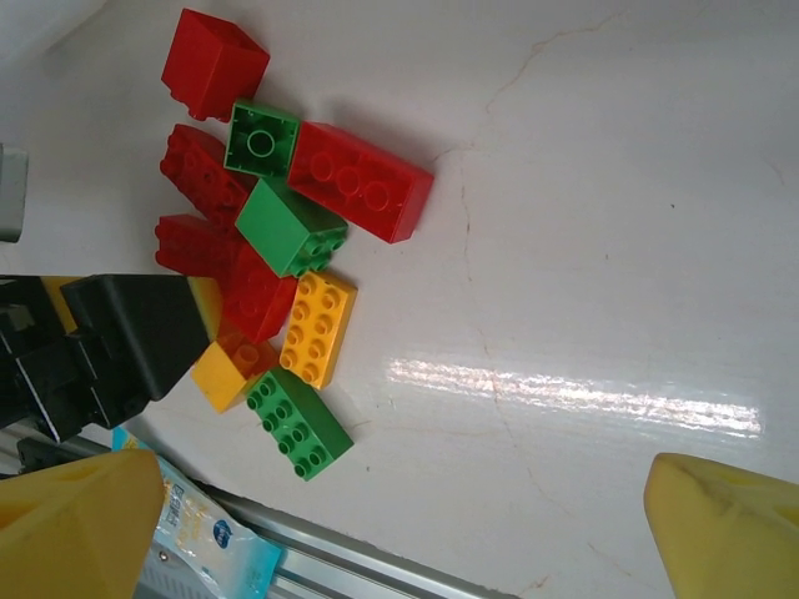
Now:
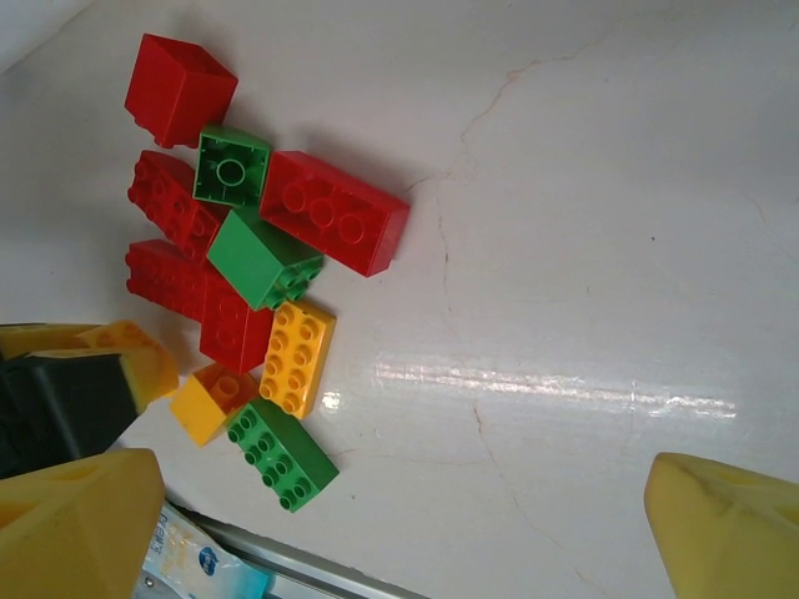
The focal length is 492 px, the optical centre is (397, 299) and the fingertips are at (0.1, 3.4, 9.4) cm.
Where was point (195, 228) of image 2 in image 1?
[224, 198]
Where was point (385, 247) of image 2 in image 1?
[408, 216]
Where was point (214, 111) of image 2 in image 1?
[246, 85]
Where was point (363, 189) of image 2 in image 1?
[388, 159]
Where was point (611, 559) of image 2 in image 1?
[623, 532]
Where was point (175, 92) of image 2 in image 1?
[210, 65]
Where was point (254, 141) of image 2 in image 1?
[283, 114]
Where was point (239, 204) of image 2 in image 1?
[267, 174]
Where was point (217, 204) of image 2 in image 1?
[247, 174]
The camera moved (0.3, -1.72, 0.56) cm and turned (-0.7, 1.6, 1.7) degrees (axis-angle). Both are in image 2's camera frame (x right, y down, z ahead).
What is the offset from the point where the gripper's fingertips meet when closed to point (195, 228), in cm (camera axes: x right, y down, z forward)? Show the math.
Same point in image 1: (224, 198)
Lens distortion: small
Without the rotation = (224, 198) rotated by (0.7, -1.6, -1.7) degrees = (205, 196)
Shift in y = 196 - 228 = -32 px
Pixels from centre = 196 - 299 = -103 px
Depth = (focal length * move down - pixels from centre * move ahead) / shift = (492 * (-1.72) - (-103) * 0.56) / (-32) = (-846.24 - (-57.68)) / (-32) = -788.56 / (-32) = 24.6 cm
Right of the camera = (x - centre x) * depth / focal length = (195 - 397) * 24.6 / 492 = -10.1 cm
Down from the camera = (y - centre y) * depth / focal length = (228 - 299) * 24.6 / 492 = -3.6 cm
From the fingertips = (right, down, depth) - fingertips = (-10.1, -3.6, 24.6) - (0.1, 3.4, 9.4) = (-10.2, -7.0, 15.2) cm
Would closing now pinch that exact spot? no
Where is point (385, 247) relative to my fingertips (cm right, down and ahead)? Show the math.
Same point in image 1: (408, 216)
Lens distortion: small
Without the rotation = (408, 216) rotated by (0.7, -1.6, -1.7) degrees = (392, 210)
Shift in y = 210 - 247 = -37 px
Pixels from centre = 210 - 299 = -89 px
Depth = (focal length * move down - pixels from centre * move ahead) / shift = (492 * (-1.72) - (-89) * 0.56) / (-37) = (-846.24 - (-49.84)) / (-37) = -796.4 / (-37) = 21.5 cm
Right of the camera = (x - centre x) * depth / focal length = (385 - 397) * 21.5 / 492 = -0.5 cm
Down from the camera = (y - centre y) * depth / focal length = (247 - 299) * 21.5 / 492 = -2.3 cm
From the fingertips = (right, down, depth) - fingertips = (-0.5, -2.3, 21.5) - (0.1, 3.4, 9.4) = (-0.6, -5.7, 12.1) cm
Would closing now pinch that exact spot? no
